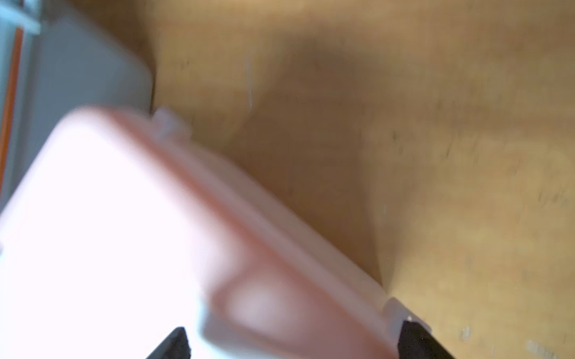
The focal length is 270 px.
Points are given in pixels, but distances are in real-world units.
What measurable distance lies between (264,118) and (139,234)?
0.18m

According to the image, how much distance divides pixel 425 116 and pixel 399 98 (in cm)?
2.8

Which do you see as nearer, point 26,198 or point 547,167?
point 26,198

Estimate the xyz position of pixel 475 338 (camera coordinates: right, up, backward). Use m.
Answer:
(0.157, -0.124, -0.220)

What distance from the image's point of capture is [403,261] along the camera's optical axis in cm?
23.6

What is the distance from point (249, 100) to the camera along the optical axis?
27.6 centimetres

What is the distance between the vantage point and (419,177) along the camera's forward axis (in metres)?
0.24

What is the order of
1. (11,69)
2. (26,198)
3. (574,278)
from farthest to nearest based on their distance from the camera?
1. (574,278)
2. (11,69)
3. (26,198)

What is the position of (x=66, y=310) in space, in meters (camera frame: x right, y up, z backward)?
(-0.103, -0.057, -0.124)

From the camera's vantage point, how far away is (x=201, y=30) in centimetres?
29.4

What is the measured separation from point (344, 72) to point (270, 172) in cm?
11.5

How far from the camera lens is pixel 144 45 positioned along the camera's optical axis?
0.30 m

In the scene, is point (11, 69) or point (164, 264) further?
point (11, 69)

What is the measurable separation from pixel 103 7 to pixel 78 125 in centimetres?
28.3

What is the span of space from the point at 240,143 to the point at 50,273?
0.18 m

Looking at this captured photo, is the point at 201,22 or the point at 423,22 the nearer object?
the point at 423,22

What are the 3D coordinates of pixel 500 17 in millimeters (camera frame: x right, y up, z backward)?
(191, 136, -242)

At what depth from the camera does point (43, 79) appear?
18.1 centimetres

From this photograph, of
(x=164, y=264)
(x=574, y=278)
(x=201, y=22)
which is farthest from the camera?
(x=201, y=22)

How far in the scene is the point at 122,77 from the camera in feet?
0.82

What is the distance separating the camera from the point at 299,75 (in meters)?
0.27

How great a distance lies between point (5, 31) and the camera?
159 mm

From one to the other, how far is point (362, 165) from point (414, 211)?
0.06 metres
